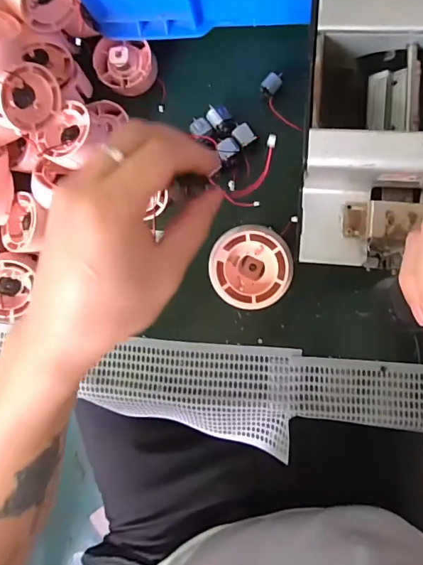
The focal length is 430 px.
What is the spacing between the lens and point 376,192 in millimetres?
302

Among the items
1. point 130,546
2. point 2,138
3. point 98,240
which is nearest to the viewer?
point 98,240

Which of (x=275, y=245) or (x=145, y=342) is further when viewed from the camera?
(x=145, y=342)

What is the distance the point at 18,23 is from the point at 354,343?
379 mm

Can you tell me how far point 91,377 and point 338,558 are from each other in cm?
23.4

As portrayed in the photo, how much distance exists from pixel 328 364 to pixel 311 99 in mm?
238

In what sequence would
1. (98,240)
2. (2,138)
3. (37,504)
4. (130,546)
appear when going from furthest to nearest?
(130,546), (2,138), (37,504), (98,240)

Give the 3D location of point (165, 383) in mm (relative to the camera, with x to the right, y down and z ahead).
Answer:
(-41, 89, 414)

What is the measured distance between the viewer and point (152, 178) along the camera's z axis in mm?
205

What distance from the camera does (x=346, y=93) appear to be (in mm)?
329

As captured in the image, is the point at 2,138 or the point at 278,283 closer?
the point at 278,283

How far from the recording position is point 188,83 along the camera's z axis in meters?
0.400

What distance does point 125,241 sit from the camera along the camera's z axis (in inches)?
8.03

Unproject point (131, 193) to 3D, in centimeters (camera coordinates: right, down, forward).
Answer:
(-3.7, -4.2, 20.1)

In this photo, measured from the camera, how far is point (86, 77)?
393 millimetres

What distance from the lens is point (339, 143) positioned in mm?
241

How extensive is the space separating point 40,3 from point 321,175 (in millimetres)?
261

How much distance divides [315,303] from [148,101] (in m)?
0.247

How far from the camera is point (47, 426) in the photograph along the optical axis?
256 mm

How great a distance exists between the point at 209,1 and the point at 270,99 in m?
0.096

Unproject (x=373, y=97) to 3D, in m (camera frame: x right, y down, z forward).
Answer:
(0.108, -0.123, 0.269)

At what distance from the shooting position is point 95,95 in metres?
0.400

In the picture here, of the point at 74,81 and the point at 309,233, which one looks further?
the point at 74,81
